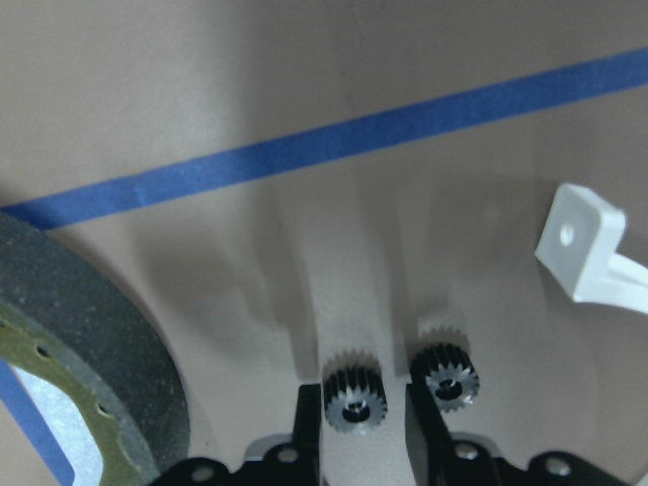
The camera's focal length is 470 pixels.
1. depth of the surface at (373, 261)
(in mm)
Around 147 mm.
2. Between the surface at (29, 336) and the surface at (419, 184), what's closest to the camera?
The surface at (29, 336).
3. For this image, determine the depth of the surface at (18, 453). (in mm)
Around 174 mm.
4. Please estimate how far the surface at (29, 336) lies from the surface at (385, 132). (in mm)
Around 106 mm.
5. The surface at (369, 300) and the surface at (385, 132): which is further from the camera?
The surface at (369, 300).
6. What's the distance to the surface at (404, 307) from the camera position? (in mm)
Around 155 mm.
